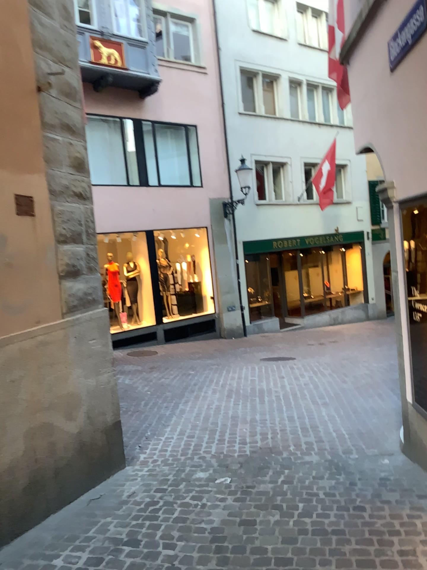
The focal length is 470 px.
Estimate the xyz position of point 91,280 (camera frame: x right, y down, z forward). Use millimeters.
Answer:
(-984, 14, 3834)

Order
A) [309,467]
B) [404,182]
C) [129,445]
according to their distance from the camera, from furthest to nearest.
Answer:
[129,445] > [309,467] > [404,182]

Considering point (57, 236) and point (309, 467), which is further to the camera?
point (309, 467)

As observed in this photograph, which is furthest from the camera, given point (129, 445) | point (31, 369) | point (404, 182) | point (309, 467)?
point (129, 445)

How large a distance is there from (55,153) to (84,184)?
0.40 metres

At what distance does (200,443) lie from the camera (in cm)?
443

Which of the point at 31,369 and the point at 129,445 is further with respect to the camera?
the point at 129,445

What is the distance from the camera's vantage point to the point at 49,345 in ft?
10.8

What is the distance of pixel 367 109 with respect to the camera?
4.12 m

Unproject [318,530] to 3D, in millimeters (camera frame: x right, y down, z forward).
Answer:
(609, 1448, 2729)

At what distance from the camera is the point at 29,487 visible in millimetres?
2984

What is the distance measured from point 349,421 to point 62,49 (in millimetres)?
4279

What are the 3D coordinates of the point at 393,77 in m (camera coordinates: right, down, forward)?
(1.27, -1.41, 3.33)

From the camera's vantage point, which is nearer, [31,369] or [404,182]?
[31,369]

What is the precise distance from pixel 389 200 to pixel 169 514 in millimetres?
2767

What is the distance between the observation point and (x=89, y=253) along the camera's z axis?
386cm

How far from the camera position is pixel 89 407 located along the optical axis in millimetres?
3701

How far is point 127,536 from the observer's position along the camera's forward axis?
2836 mm

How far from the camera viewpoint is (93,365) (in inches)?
149

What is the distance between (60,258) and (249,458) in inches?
88.7

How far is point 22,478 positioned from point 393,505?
7.61 ft

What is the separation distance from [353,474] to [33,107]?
349cm

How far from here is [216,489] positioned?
3412 millimetres
